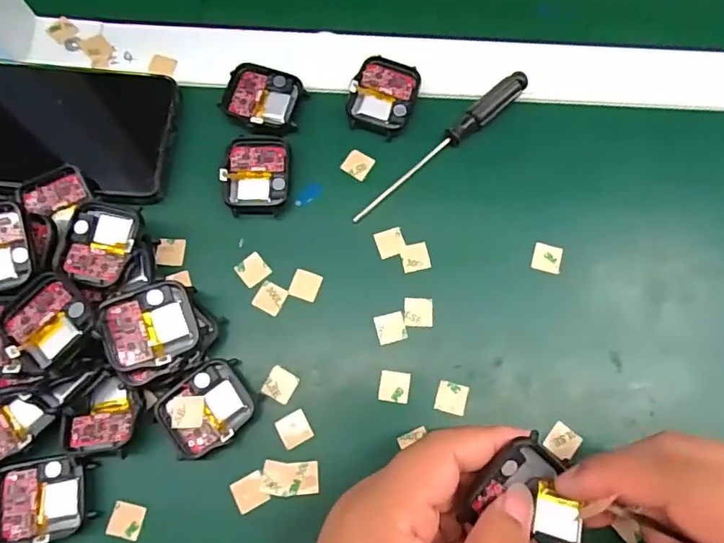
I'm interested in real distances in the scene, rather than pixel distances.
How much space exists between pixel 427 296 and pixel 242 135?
0.142 metres

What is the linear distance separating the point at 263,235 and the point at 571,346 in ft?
0.589

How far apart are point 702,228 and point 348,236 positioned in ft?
0.667

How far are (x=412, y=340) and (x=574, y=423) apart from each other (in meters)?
0.094

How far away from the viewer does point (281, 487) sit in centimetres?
26.4

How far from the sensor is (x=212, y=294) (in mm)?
292

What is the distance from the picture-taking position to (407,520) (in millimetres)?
197

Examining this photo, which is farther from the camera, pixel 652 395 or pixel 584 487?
pixel 652 395

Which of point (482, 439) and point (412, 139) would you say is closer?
point (482, 439)

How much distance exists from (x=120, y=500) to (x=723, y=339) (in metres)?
0.326

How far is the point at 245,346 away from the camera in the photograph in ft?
0.921

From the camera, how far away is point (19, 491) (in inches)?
10.11

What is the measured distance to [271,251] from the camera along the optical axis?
0.296 m

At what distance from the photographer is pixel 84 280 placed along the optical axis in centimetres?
26.6

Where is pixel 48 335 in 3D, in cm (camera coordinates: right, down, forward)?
(-14.4, 2.9, 24.7)

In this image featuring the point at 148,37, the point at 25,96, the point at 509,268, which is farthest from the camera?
the point at 25,96

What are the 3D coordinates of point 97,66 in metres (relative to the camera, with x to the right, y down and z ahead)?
(-0.159, -0.123, 0.321)

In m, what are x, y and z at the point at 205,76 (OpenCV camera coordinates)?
(-0.094, -0.116, 0.316)

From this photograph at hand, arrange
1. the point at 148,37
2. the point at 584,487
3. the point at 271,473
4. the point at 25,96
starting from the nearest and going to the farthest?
the point at 584,487 < the point at 271,473 < the point at 148,37 < the point at 25,96

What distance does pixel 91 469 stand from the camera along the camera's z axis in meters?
0.264

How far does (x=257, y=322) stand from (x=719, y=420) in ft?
0.808

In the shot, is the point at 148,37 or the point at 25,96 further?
the point at 25,96

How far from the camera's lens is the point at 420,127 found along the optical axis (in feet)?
1.016
